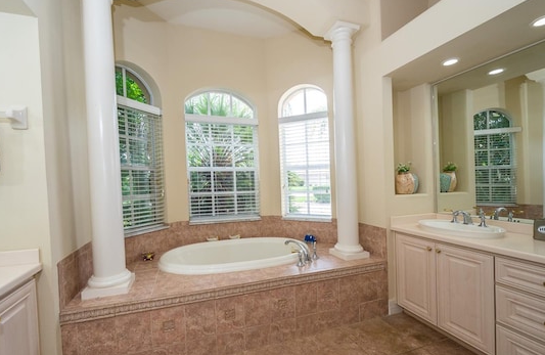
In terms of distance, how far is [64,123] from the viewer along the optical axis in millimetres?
1892

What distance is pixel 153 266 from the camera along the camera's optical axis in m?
2.52

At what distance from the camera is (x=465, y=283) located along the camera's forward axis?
1714 mm

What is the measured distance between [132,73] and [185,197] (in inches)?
58.4

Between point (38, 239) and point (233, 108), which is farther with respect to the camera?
point (233, 108)

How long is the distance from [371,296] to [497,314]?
97 cm

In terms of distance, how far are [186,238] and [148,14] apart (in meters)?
2.53

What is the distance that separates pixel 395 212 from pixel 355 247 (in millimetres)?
512

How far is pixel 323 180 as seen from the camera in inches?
129

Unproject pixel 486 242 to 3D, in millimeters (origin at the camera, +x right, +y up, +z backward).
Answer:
(1412, -433, -1636)

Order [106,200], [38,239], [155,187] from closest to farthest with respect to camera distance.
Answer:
1. [38,239]
2. [106,200]
3. [155,187]

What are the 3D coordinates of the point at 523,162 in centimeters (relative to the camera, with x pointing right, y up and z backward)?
(188, 11, -187)

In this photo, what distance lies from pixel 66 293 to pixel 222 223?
1699mm

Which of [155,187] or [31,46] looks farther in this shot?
[155,187]

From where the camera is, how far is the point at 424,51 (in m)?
1.99

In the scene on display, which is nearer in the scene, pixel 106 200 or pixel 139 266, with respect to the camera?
pixel 106 200

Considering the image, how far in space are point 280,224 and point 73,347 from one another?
2.28m

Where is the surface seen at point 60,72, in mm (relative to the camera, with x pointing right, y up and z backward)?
(-1453, 721, -1885)

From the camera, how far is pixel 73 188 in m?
1.94

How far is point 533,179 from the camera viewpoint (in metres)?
1.81

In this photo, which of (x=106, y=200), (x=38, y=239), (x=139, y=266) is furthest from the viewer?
(x=139, y=266)

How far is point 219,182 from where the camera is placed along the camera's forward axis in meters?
3.41

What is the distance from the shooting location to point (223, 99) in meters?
3.47
